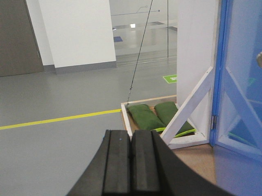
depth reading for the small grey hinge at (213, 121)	4 feet.
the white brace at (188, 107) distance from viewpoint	4 feet.
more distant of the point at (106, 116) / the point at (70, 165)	The point at (106, 116).
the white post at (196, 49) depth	5 feet.
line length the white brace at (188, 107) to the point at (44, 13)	9 feet.
